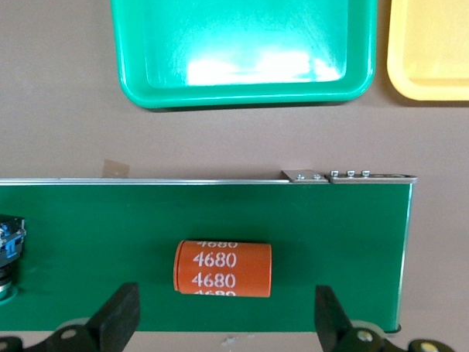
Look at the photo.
Operator: Does the green tray at [193, 28] sit on the left-hand side of the gripper in this picture? (Y/N)
Robot: Y
Operator: vertical offset, wrist-cam image, gripper line to the green tray at [193, 28]
Robot: 203 mm up
Operator: if the hand moves 300 mm straight ahead, does it still fall short of the green tray at [193, 28]
(Y/N)
Robot: N
